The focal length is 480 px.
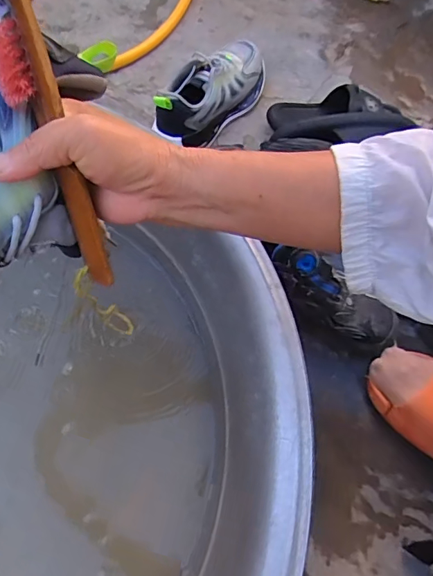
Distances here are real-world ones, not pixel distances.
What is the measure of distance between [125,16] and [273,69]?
1.141ft

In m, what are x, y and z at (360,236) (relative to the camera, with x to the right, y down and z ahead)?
(0.094, -0.035, 0.317)

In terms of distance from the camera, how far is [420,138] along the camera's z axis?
31.4 cm

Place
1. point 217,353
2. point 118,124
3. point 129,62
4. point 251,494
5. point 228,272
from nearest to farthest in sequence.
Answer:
point 118,124 < point 251,494 < point 228,272 < point 217,353 < point 129,62

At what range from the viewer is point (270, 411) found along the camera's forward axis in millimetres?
410

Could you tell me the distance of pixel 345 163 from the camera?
0.30 m

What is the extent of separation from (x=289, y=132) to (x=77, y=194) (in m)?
0.51

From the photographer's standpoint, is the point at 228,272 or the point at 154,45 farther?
the point at 154,45

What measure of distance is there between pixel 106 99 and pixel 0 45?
0.66 metres

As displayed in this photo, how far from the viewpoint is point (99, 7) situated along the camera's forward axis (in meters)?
0.95

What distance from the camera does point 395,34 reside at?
3.147ft

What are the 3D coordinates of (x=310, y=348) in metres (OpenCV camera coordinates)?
(0.124, 0.077, 0.652)

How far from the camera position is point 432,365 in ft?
1.96

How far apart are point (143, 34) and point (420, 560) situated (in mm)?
948

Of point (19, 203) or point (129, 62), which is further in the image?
point (129, 62)

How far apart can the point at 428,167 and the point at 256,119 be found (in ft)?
1.92

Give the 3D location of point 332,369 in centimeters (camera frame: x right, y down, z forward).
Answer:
(15.0, 10.4, 64.7)

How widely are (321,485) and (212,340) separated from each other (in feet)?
0.72

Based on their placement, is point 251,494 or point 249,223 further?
point 251,494

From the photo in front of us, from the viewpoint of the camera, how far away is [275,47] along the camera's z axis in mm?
918

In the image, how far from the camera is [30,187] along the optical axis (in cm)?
27.0

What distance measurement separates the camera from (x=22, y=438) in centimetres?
53.0

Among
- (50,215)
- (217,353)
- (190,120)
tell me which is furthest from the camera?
(190,120)
